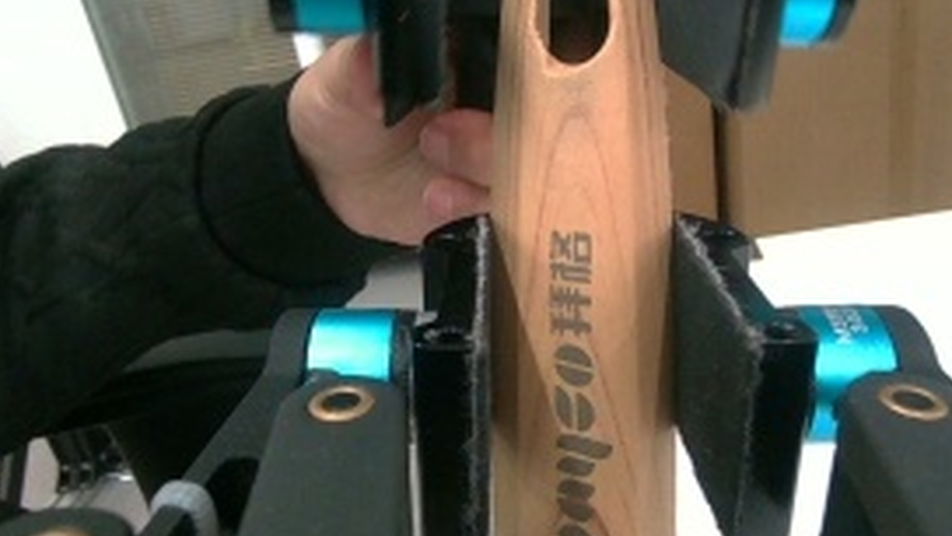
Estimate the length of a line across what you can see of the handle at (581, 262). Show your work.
Physical size: about 2.1 cm
Edge pixels: (502, 262), (666, 262)
Size in the image = 666 - 502 = 164 px
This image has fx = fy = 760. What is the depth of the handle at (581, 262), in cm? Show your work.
Distance from the camera = focal length * physical size / size in the image = 760 * 2.1 / 164 = 9.7 cm
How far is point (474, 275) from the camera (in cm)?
9.0
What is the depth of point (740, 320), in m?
0.08
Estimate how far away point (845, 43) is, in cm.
176.6
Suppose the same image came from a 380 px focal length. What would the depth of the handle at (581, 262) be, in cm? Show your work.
Distance from the camera = focal length * physical size / size in the image = 380 * 2.1 / 164 = 4.9 cm
